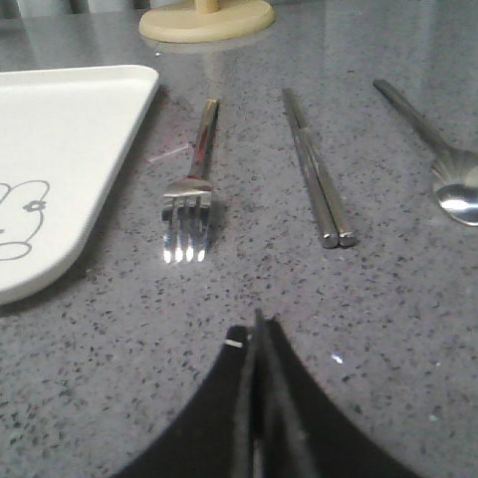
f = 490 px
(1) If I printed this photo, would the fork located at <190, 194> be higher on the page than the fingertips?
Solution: Yes.
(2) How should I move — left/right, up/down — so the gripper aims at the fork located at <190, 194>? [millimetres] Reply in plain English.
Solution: Adjust 31 mm to the left and 4 mm up.
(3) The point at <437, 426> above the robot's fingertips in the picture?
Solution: No.
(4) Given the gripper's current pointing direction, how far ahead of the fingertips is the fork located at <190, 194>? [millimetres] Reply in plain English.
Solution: Something like 126 mm.
